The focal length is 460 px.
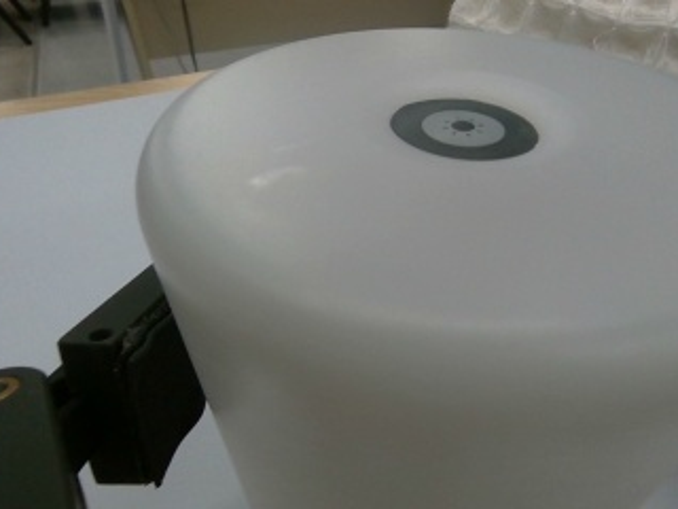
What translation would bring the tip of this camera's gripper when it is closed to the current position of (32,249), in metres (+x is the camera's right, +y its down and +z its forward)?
(-0.168, -0.010, 0.125)

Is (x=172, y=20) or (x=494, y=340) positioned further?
(x=172, y=20)

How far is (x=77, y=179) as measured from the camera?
28.4 centimetres

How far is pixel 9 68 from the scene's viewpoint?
2316 millimetres

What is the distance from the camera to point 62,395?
0.073 metres

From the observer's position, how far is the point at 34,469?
55 millimetres

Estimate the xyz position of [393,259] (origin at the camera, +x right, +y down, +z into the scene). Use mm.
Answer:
(7, 1, 55)

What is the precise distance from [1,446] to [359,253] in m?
0.048

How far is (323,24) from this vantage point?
5.206 feet

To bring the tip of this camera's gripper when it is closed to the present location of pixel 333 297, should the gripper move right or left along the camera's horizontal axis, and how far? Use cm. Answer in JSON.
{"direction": "left", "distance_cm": 2.1}

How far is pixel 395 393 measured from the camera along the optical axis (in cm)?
5.0

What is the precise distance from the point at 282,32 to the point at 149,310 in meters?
1.666

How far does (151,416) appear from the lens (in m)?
0.076

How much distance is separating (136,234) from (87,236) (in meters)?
0.024

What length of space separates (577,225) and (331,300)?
32 millimetres

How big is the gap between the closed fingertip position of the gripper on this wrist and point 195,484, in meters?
0.098

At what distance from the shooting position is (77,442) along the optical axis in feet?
0.235

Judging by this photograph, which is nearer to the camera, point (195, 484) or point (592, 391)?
point (592, 391)

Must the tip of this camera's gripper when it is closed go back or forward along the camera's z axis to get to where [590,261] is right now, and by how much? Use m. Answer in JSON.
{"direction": "back", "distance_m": 0.060}

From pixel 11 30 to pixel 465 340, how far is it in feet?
11.476

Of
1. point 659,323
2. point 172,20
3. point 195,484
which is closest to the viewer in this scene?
point 659,323

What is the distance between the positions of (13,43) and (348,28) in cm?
202.7

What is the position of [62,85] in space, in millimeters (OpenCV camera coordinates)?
(-1211, -743, 2141)

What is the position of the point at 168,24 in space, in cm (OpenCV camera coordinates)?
(-50.5, -68.7, 142.2)

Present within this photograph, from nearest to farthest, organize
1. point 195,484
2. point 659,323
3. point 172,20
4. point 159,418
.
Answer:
point 659,323 < point 159,418 < point 195,484 < point 172,20

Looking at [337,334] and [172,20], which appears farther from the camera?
[172,20]

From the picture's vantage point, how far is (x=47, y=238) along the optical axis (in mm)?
243
